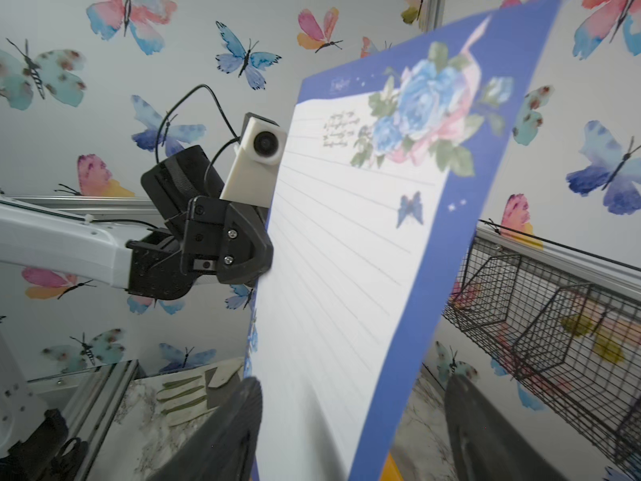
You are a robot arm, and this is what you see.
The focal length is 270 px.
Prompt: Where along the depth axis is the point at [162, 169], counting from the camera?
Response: 10.9 inches from the camera.

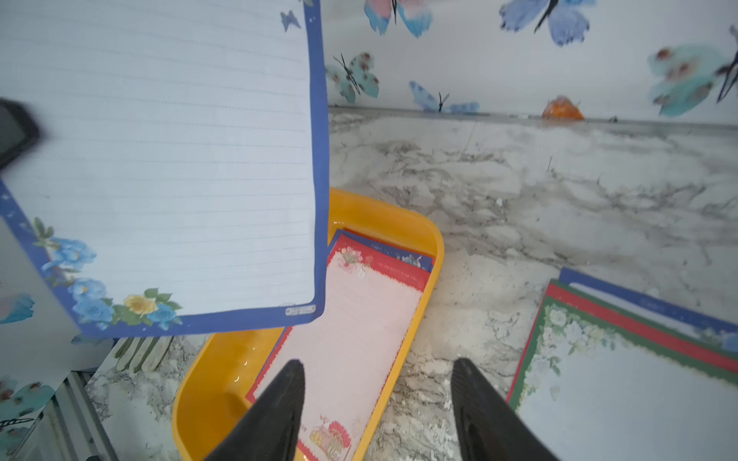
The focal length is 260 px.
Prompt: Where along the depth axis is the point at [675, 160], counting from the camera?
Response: 12.5 inches from the camera.

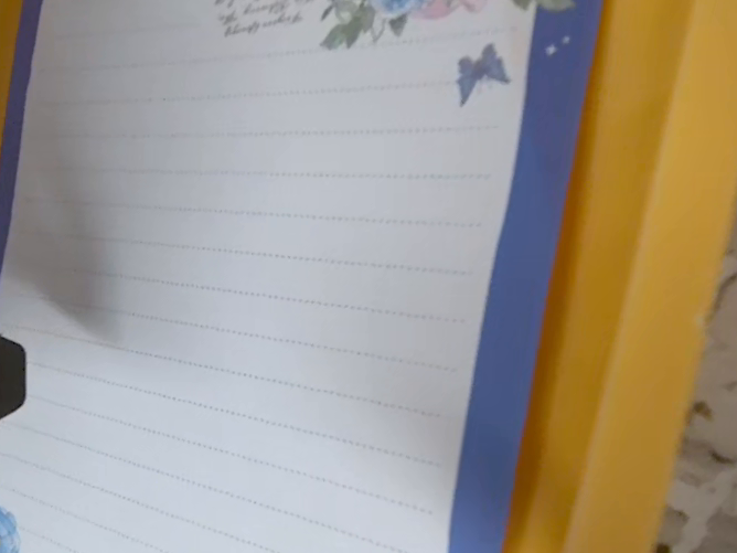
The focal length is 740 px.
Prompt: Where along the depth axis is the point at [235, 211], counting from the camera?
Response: 7.1 inches from the camera.

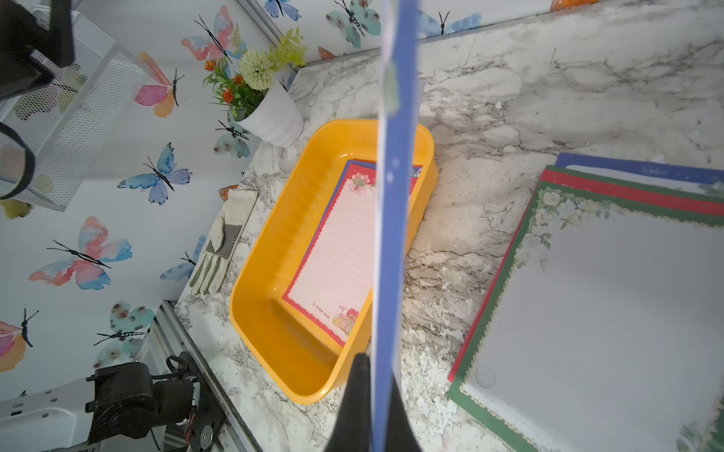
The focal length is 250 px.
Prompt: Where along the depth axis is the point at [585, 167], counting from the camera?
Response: 11.1 inches from the camera.

